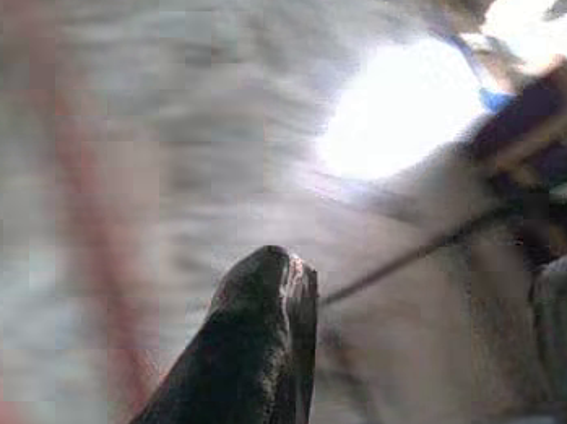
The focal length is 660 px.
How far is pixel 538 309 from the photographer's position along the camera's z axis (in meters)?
0.099

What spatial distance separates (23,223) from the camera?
0.985 metres

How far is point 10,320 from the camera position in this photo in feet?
2.978

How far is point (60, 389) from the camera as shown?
906mm

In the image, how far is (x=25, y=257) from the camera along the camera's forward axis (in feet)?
3.153

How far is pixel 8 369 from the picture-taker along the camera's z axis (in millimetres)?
882
